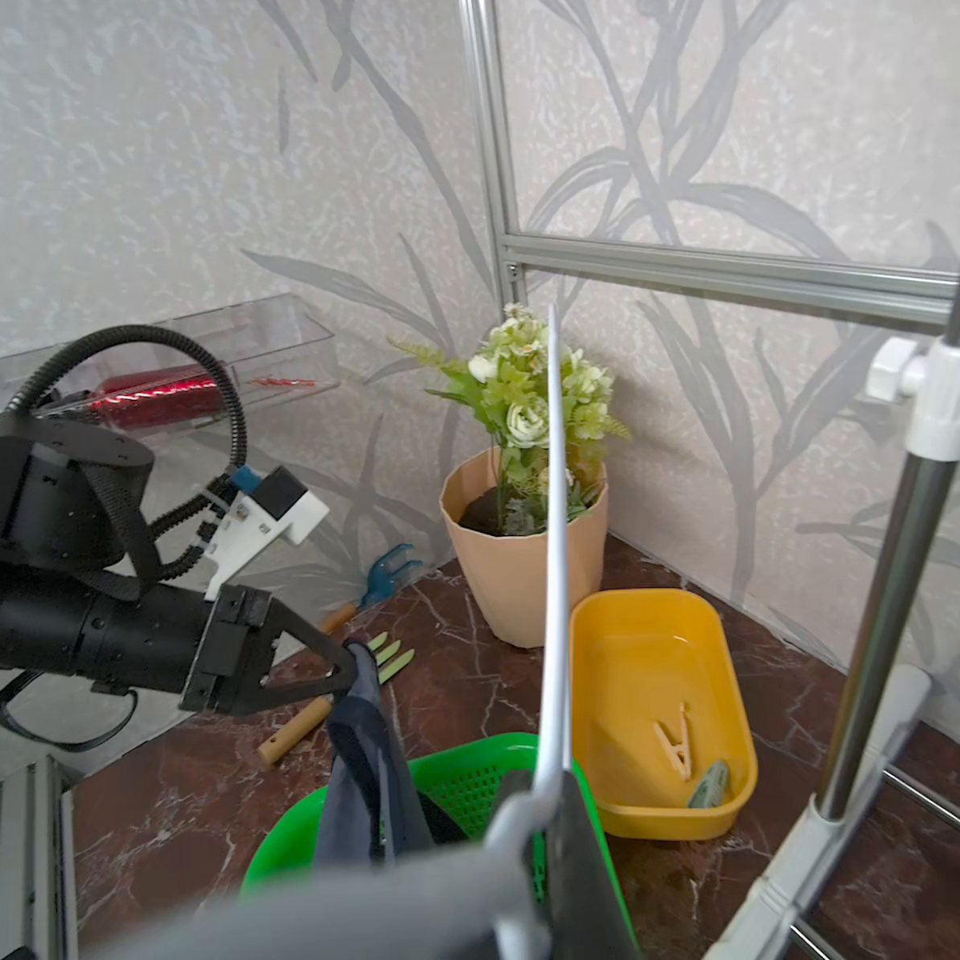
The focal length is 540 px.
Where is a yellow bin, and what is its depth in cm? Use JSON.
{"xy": [650, 645], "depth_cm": 64.5}
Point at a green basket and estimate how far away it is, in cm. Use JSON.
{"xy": [458, 774], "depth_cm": 45.8}
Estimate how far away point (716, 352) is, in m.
0.593
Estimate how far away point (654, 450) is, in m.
0.722
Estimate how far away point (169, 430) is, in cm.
51.0
